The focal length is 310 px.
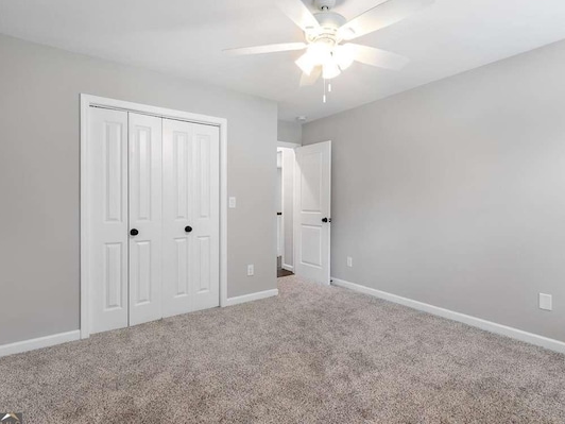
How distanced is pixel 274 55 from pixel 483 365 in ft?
9.35

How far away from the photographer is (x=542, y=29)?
2.13 m

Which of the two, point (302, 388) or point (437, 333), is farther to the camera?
point (437, 333)

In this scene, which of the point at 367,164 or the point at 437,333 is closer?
the point at 437,333

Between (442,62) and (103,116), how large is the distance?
9.89ft

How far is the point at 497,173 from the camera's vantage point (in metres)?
2.68

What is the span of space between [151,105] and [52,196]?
114 centimetres

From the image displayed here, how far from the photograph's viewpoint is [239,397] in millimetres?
1843

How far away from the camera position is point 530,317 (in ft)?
8.20

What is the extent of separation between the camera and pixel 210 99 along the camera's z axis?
3328mm

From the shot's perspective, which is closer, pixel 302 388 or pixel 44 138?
pixel 302 388

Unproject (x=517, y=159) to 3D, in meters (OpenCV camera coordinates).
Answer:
(1.98, -0.44, 2.54)

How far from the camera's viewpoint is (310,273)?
15.2ft

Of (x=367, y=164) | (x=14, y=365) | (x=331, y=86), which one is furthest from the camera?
(x=367, y=164)

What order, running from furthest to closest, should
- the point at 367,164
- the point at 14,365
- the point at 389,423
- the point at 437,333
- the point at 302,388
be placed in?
the point at 367,164 > the point at 437,333 > the point at 14,365 > the point at 302,388 > the point at 389,423

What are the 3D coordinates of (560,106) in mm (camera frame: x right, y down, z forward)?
(2137, -809, 2303)

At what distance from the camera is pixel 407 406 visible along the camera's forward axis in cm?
173

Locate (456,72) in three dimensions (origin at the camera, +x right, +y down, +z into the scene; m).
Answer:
(1.66, -1.33, 2.89)

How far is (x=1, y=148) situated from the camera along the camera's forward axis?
238cm

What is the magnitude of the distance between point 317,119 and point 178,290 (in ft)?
9.83

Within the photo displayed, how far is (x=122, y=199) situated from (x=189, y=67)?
1.35 meters

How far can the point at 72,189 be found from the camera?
2.64m

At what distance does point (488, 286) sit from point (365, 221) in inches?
60.0
